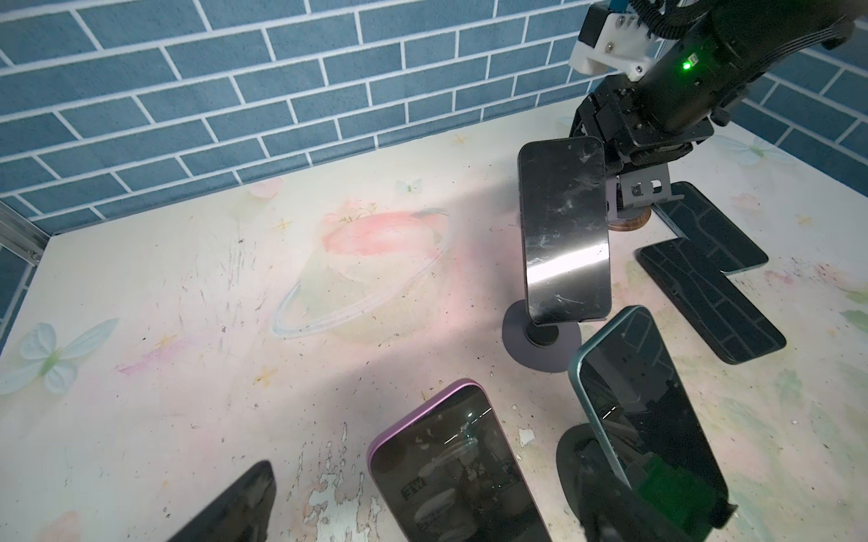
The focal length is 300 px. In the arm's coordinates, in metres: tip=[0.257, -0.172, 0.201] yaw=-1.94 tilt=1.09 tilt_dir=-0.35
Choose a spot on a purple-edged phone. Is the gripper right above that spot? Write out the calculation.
Purple-edged phone: pixel (441, 461)
Spot straight below the gripper: (422, 495)
Offset right in the picture ~ 0.010 m
Offset up in the picture ~ 0.013 m
Picture right, in the arm's axes = (cos(yaw), sin(yaw)) = (cos(-1.94), sin(-1.94)) = (-0.361, -0.933)
Picture up, in the arm's axes = (-sin(yaw), cos(yaw)) = (0.933, -0.361)
Move = offset right * picture right + offset up * picture up = 0.010 * (-0.361, -0.933) + 0.013 * (0.933, -0.361) = (0.009, -0.014) m
Target = tip + move = (0.257, -0.172) + (0.009, -0.014) = (0.266, -0.186) m
Distance to move = sqrt(0.009**2 + (-0.014)**2) = 0.017 m
Lined up (within 0.02 m)? 0.017 < 0.02, so yes
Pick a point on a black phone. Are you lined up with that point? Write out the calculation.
Black phone: pixel (730, 324)
Spot straight below the gripper: (422, 495)
Offset right in the picture ~ 0.328 m
Offset up in the picture ~ 0.150 m
Picture right, in the arm's axes = (cos(yaw), sin(yaw)) = (cos(-1.94), sin(-1.94)) = (-0.361, -0.933)
Picture up, in the arm's axes = (-sin(yaw), cos(yaw)) = (0.933, -0.361)
Move = offset right * picture right + offset up * picture up = 0.328 * (-0.361, -0.933) + 0.150 * (0.933, -0.361) = (0.022, -0.360) m
Target = tip + move = (0.257, -0.172) + (0.022, -0.360) = (0.279, -0.532) m
Distance to move = sqrt(0.022**2 + (-0.360)**2) = 0.361 m
Lined up (within 0.02 m)? 0.361 >= 0.02, so no
